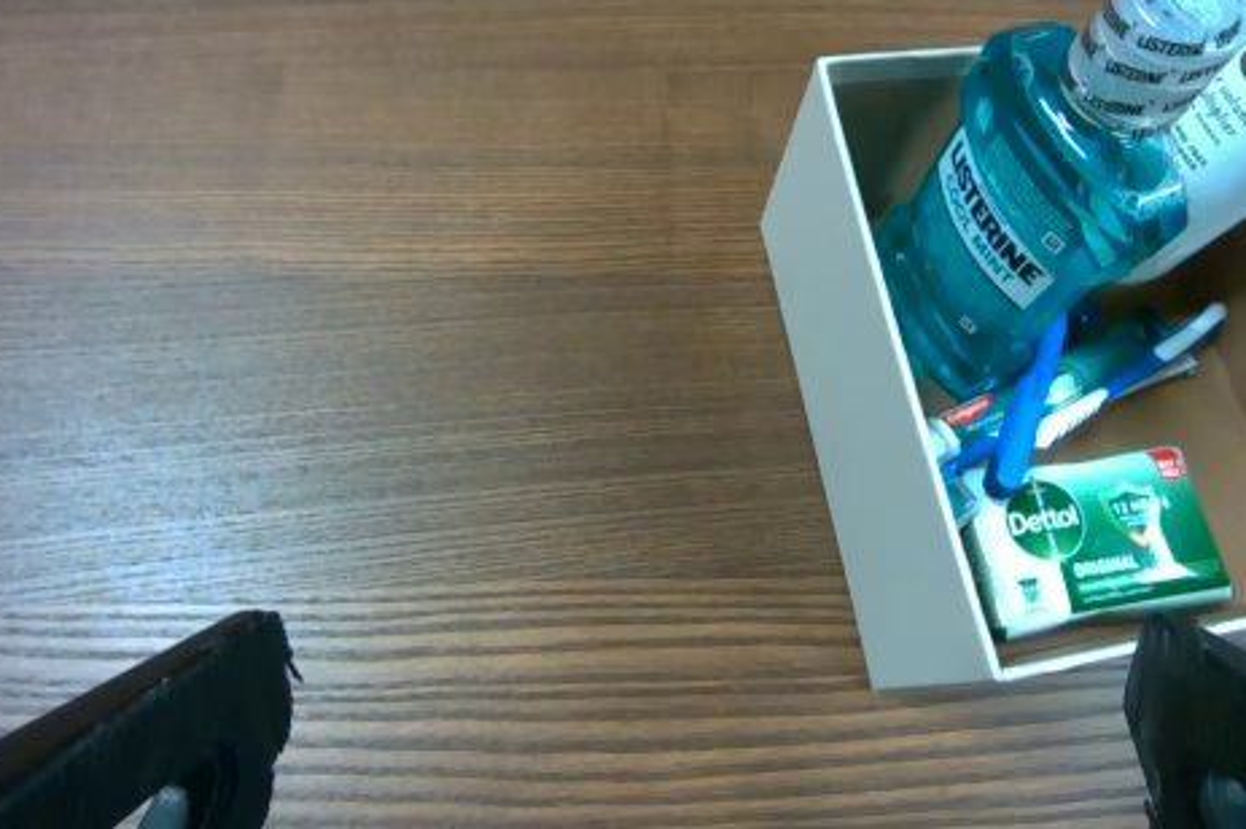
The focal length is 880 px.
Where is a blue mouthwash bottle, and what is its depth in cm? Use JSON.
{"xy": [1045, 208], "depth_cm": 23.7}
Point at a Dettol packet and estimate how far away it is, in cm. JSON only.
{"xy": [1093, 547], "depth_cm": 29.4}
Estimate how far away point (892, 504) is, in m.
0.252
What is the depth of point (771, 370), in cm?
33.7
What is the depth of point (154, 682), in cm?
7.4
